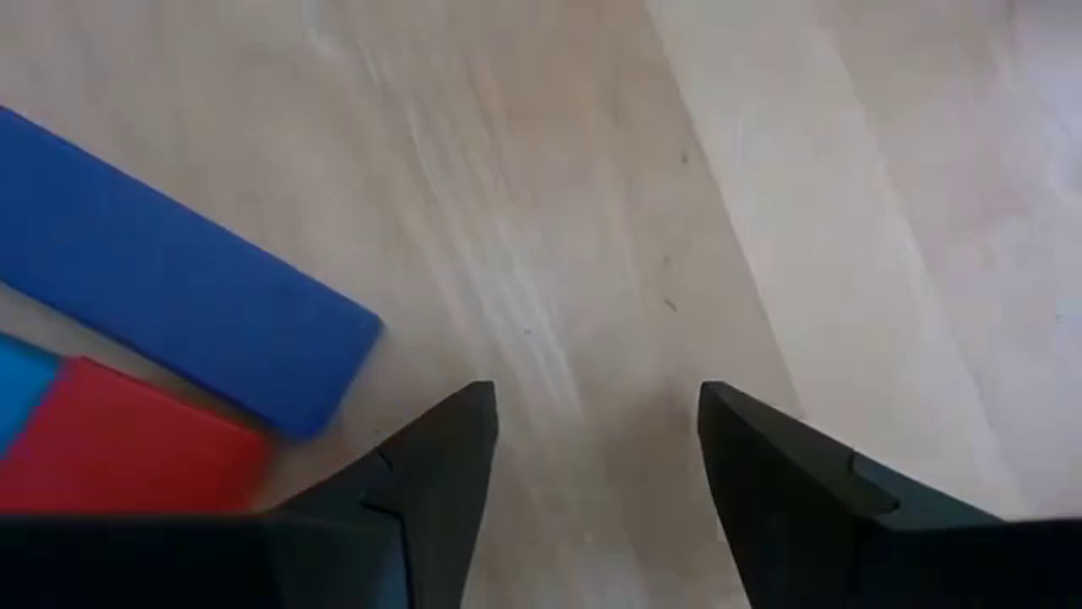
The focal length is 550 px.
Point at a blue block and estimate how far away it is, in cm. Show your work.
Pixel: (114, 254)
Edge pixels: (123, 343), (193, 214)
Apparent span = √((193 - 123)² + (343 - 214)²) = 147 px
Physical span ≈ 2.5 cm
Depth = focal length · physical span / apparent span = 550 · 2.5 / 147 = 9.4 cm
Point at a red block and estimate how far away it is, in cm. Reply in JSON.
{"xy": [119, 450], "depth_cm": 8.3}
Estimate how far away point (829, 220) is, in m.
0.134
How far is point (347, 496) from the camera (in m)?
0.062
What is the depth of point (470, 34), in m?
0.124
